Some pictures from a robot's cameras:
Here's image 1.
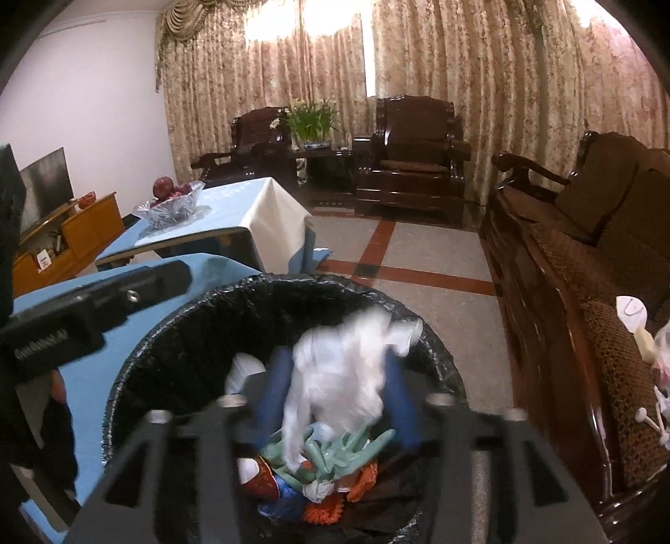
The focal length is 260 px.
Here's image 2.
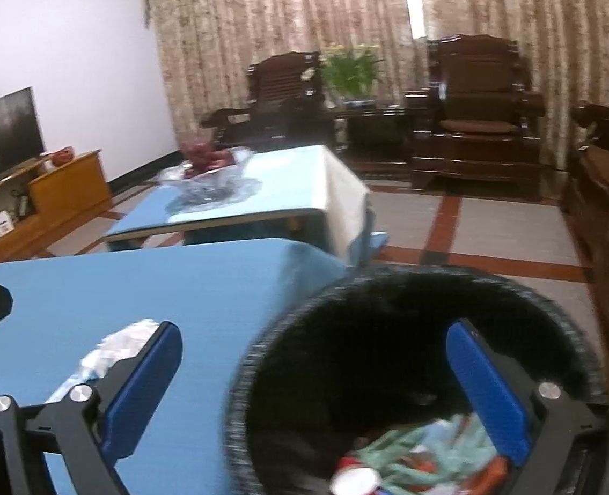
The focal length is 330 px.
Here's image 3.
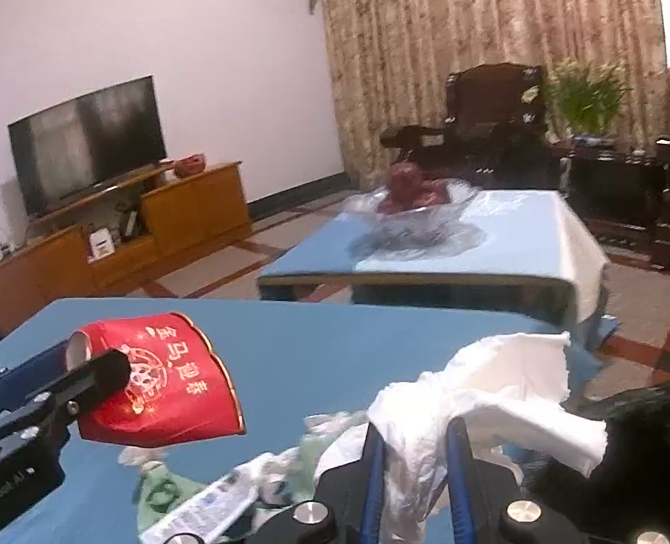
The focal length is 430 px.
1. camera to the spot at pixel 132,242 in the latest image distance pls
281.5 cm
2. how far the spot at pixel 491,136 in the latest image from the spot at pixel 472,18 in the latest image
130.5 cm
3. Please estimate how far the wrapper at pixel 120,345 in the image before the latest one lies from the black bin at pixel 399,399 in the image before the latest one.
35.7 cm
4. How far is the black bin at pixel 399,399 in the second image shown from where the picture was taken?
40.5 cm
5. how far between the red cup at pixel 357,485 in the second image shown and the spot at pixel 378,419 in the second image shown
12.2 cm
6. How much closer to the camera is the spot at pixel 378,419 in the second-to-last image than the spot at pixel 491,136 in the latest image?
158.3 cm
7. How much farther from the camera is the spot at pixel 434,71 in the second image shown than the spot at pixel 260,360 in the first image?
168.7 cm
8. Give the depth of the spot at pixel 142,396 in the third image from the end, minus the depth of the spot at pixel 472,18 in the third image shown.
-237.8 cm
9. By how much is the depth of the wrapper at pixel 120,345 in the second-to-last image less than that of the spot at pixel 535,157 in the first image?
137.2 cm
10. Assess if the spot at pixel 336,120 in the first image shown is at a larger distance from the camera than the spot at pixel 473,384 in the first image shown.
Yes
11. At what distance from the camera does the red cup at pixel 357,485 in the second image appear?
30.2 cm
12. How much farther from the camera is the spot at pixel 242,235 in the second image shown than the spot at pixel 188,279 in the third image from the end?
59.2 cm
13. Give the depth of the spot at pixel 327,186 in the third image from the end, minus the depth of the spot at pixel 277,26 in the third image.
-131.4 cm
